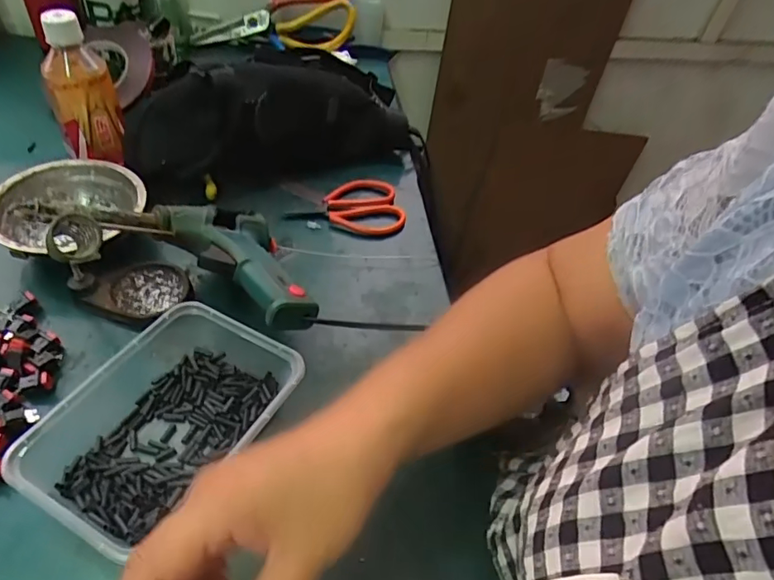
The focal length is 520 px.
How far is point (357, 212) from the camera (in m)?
0.514
